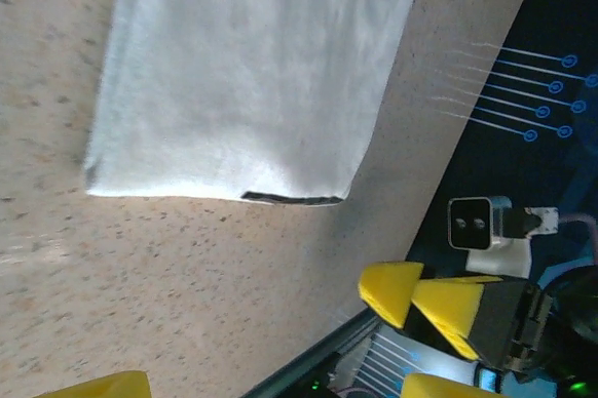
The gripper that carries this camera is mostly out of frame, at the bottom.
Q: To center the white fabric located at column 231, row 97 on the gripper's axis, what sideways and vertical motion is required?
A) 0.018 meters to the left and 0.054 meters up B) 0.018 meters to the left and 0.054 meters down
A: A)
Q: In the approach direction, what's the distance between the fingertips and the white fabric?
A) 0.097 meters B) 0.331 meters C) 0.179 meters D) 0.052 meters
A: A)
